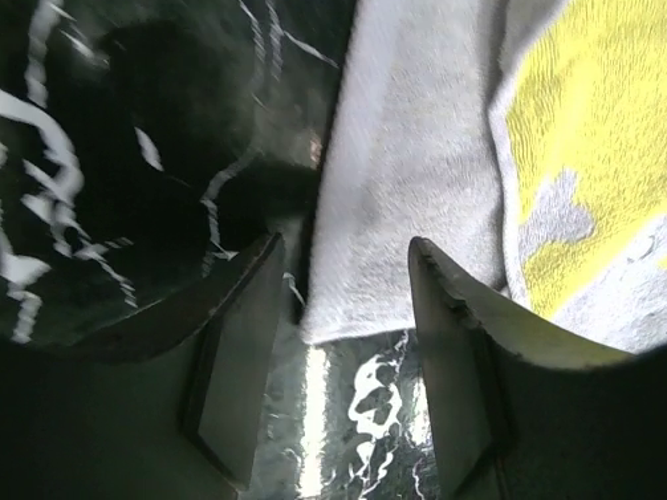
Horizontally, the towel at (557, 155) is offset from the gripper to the right.
